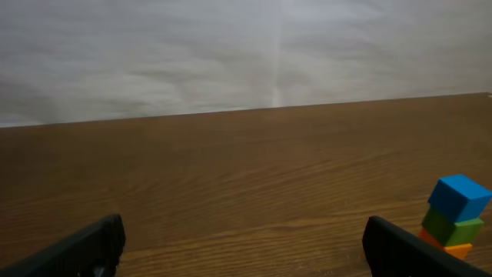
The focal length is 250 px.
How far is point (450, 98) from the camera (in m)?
0.78
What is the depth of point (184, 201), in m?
0.36
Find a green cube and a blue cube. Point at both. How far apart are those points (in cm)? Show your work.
Green cube: at (453, 234), depth ≈ 21.4 cm
Blue cube: at (460, 197), depth ≈ 20.4 cm
Difference in the image plane ≈ 3.4 cm
Depth difference = 21.4 − 20.4 = 1.0 cm
Distance = √(difference in the image plane² + depth difference²) = √(3.4² + 1.0²) = 3.5 cm
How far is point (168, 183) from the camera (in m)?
0.39
